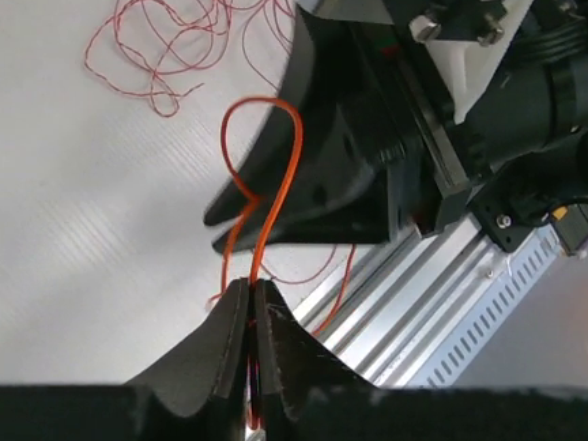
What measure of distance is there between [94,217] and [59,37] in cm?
13.6

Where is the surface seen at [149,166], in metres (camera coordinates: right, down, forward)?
(-0.113, -0.042, 0.409)

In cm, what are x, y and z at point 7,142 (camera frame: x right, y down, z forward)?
(-20.4, -5.6, 36.7)

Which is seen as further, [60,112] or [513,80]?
[60,112]

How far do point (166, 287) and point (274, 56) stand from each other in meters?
0.215

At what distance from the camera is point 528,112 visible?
0.177m

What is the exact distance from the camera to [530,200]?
21.94 inches

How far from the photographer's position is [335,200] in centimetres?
19.1

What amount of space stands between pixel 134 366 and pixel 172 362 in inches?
13.29

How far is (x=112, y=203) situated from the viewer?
1.299 ft

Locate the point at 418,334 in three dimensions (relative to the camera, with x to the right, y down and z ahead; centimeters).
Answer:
(11.6, 10.7, 50.9)

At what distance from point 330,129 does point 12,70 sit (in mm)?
294

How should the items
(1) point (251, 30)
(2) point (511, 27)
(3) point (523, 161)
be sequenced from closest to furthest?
(2) point (511, 27), (1) point (251, 30), (3) point (523, 161)

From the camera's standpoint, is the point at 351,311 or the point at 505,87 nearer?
the point at 505,87

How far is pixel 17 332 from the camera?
0.363 metres

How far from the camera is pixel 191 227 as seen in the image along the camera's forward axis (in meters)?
0.421

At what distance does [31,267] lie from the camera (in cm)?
37.0

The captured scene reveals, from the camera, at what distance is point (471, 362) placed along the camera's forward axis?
0.535 metres

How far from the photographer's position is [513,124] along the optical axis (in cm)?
17.7

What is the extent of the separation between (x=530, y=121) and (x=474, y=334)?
400mm

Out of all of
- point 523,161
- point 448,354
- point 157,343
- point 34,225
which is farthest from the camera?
point 523,161

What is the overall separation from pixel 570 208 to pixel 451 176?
0.507 metres

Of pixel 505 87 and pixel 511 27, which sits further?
pixel 505 87
